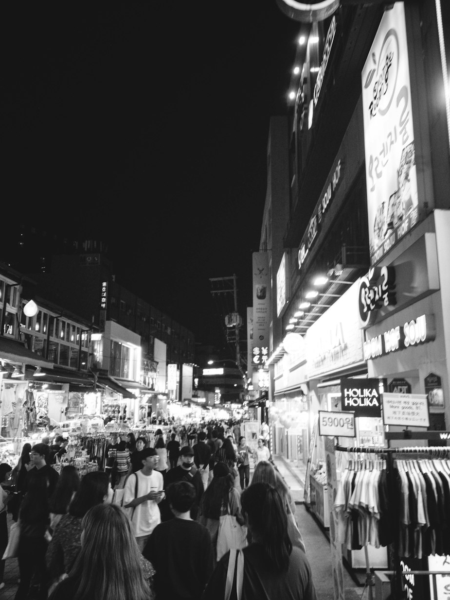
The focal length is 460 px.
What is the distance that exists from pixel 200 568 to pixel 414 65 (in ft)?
24.7

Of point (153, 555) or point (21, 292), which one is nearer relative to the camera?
point (153, 555)

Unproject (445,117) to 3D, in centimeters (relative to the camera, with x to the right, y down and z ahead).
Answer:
(314, -259, 649)

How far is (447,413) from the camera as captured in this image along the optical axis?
5.73 meters

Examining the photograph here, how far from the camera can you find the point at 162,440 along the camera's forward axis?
496 inches

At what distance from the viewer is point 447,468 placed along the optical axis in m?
3.89

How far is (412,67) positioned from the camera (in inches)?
282

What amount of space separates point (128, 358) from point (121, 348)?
2.48m

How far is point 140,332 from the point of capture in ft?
175

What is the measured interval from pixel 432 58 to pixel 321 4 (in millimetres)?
2873

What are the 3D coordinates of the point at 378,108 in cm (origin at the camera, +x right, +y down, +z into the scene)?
(289, -360, 859)

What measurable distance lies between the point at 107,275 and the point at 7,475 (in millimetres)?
32395

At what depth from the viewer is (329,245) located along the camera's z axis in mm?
14327

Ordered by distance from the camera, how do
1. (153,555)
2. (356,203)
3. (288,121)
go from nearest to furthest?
(153,555) → (356,203) → (288,121)

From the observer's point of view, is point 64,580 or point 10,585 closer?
point 64,580

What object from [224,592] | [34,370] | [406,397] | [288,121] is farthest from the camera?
[288,121]

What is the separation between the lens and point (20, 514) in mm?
5573

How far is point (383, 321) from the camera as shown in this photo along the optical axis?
848 centimetres

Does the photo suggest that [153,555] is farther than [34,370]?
No

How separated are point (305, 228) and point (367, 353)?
613 inches

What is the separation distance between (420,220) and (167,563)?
5.57 metres

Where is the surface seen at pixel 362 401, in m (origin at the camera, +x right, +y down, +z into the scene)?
(2.26, 1.66, 7.46)

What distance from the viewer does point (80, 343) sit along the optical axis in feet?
95.6
